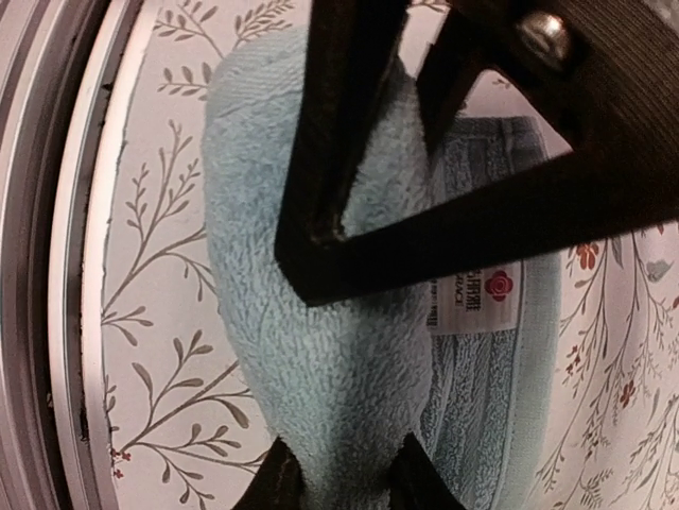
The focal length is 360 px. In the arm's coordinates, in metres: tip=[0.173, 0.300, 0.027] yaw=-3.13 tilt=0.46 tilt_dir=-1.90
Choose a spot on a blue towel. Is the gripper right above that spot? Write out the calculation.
Blue towel: at (341, 374)
Spot straight below the gripper: (335, 408)
Gap right in the picture ≈ -0.005 m
Gap up in the picture ≈ 0.029 m
Picture right, in the arm's axes = (cos(yaw), sin(yaw)) = (cos(-3.13), sin(-3.13)) = (-1.000, -0.012)
Picture up, in the arm's axes = (-sin(yaw), cos(yaw)) = (0.012, -1.000)
Move = gap right * picture right + gap up * picture up = -0.005 * (-1.000, -0.012) + 0.029 * (0.012, -1.000) = (0.005, -0.029) m
New position = tip + move = (0.173, 0.300) + (0.005, -0.029) = (0.178, 0.271) m
Length of the move = sqrt(0.005^2 + (-0.029)^2) = 0.029 m
Lined up (within 0.02 m)? 0.029 >= 0.02, so no
